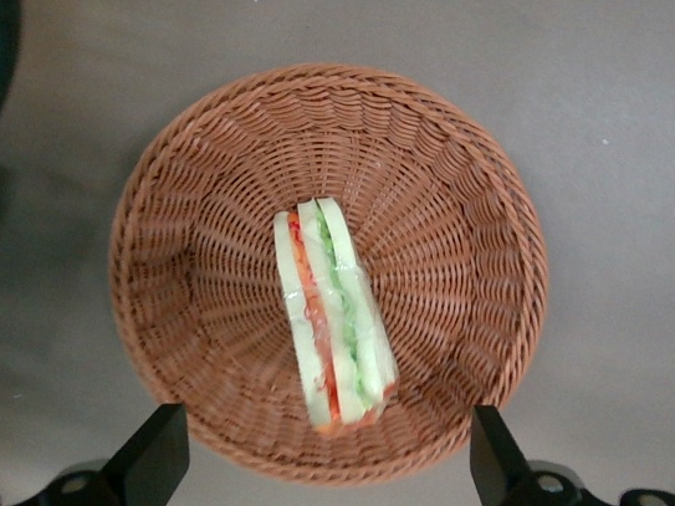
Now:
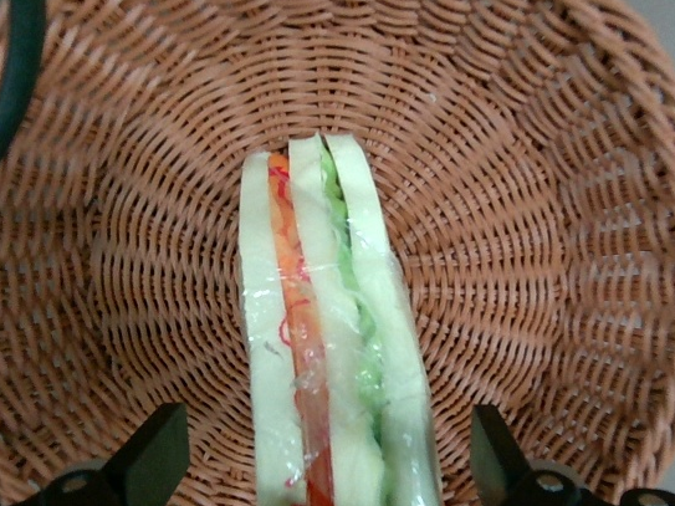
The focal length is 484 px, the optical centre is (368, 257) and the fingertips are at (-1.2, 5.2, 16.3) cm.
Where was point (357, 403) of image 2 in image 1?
[342, 342]
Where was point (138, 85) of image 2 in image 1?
[207, 179]
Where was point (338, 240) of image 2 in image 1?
[329, 262]
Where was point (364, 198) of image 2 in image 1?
[342, 236]
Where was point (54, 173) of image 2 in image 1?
[168, 236]
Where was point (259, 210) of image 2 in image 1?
[286, 249]
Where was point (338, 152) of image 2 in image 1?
[325, 209]
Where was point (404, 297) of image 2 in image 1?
[366, 289]
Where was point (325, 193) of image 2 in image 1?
[320, 235]
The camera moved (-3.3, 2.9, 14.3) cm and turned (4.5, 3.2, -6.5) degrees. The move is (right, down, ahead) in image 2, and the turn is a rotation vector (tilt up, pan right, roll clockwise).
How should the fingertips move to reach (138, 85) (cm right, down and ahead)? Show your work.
Same point in image 1: (207, 179)
Lens distortion: small
With the camera's turn undone = (207, 179) rotated by (-4.5, -3.2, 6.5) degrees = (186, 197)
Disparity in y = 197 - 85 = 112 px
Pixels from centre = 197 - 257 = -60 px
Depth = (focal length · move down - pixels from centre · move ahead) / disparity = (484 · 2.9 - (-60) · 14.3) / 112 = (1403.6 - (-858)) / 112 = 2261.6 / 112 = 20.2 cm
Right of the camera ≈ -9.7 cm
Down from the camera ≈ -7.3 cm
From the fingertips = (right, down, depth) - fingertips = (-9.7, -7.3, 20.2) - (-1.2, 5.2, 16.3) = (-8.5, -12.5, 3.9) cm
Is that point where the fingertips would close? no
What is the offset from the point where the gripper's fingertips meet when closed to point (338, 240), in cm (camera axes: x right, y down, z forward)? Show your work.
Same point in image 1: (329, 262)
Lens distortion: small
With the camera's turn undone = (329, 262) rotated by (-4.5, -3.2, 6.5) degrees = (299, 294)
Disparity in y = 294 - 240 = 54 px
Pixels from centre = 294 - 257 = 37 px
Depth = (focal length · move down - pixels from centre · move ahead) / disparity = (484 · 2.9 - 37 · 14.3) / 54 = (1403.6 - 529.1) / 54 = 874.5 / 54 = 16.2 cm
Right of the camera = (x - centre x) · depth / focal length = (338 - 368) · 16.2 / 484 = -1.0 cm
Down from the camera = (y - centre y) · depth / focal length = (240 - 257) · 16.2 / 484 = -0.6 cm
From the fingertips = (right, down, depth) - fingertips = (-1.0, -0.6, 16.2) - (-1.2, 5.2, 16.3) = (0.2, -5.8, -0.1) cm
Is that point where the fingertips would close? no
